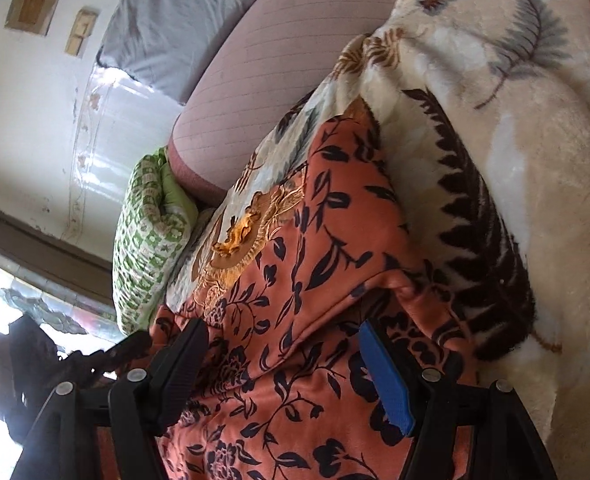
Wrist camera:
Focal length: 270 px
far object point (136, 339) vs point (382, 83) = Point (382, 83).
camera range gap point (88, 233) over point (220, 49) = 65.7 centimetres.
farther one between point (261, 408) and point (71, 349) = Point (71, 349).
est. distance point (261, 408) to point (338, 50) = 54.4 centimetres.
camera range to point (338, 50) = 40.2 centimetres.
